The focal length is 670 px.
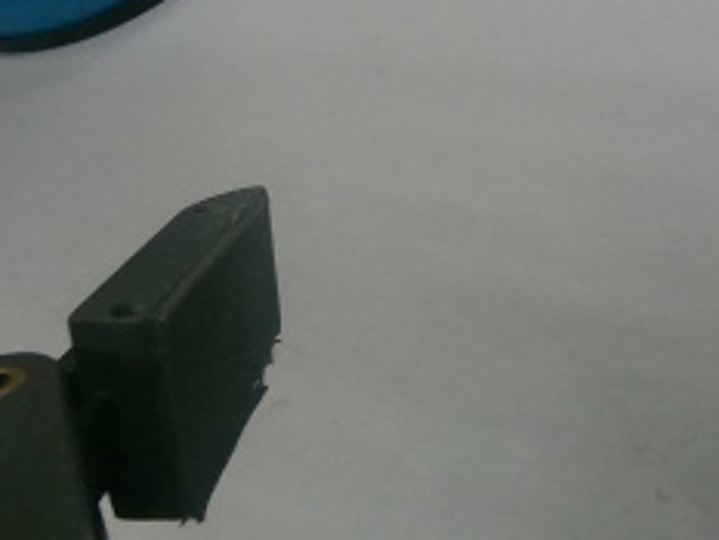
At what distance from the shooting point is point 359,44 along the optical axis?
0.665 feet

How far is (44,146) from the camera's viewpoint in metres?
0.224

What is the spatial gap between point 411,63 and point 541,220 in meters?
0.067

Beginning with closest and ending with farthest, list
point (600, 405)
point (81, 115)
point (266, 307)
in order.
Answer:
point (266, 307) < point (600, 405) < point (81, 115)

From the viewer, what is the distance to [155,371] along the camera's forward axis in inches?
2.82

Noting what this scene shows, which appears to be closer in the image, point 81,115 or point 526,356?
point 526,356

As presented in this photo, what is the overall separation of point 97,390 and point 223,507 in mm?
87

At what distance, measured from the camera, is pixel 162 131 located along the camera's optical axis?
21.1cm

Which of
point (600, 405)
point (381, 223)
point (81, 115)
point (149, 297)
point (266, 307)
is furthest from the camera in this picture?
point (81, 115)

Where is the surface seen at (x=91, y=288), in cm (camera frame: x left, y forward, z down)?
(7.0, 19.1, 0.5)

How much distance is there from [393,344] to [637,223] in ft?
0.208

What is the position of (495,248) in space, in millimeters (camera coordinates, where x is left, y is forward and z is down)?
(-33, 158, -5)

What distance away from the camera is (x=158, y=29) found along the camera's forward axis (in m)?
0.234

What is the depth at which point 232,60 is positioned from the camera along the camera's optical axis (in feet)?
0.710

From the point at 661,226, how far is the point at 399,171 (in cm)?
6.8

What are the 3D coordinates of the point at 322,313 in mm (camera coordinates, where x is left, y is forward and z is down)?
(8, 165, 10)

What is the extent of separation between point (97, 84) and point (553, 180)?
0.506 feet

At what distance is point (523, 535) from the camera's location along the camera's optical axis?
129 mm

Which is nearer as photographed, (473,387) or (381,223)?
(473,387)

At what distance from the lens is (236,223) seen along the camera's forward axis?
0.090m

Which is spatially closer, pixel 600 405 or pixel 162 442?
pixel 162 442

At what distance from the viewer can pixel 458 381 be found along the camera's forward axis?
0.146m

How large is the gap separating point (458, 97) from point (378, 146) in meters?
0.026
